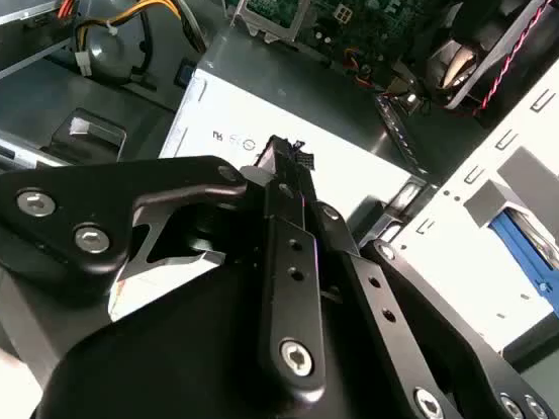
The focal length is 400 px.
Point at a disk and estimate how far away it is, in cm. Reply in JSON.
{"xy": [537, 264], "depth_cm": 31.6}
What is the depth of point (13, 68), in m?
0.258
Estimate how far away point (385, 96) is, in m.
0.332
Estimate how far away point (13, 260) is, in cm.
6.7
